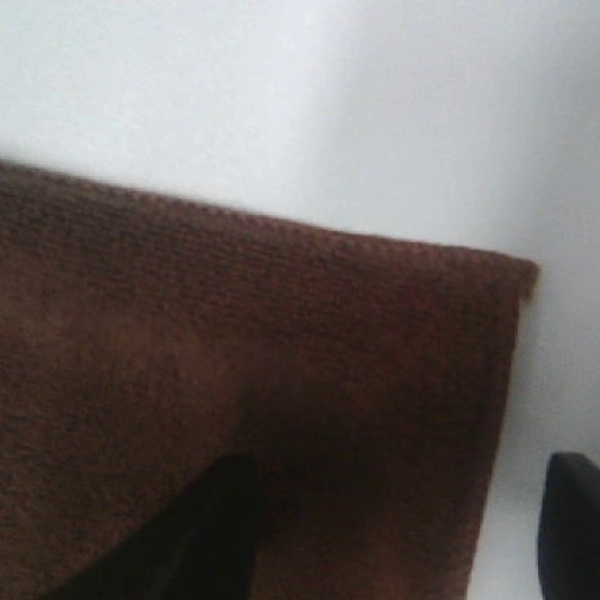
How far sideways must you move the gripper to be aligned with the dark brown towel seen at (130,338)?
Left: 0.042 meters
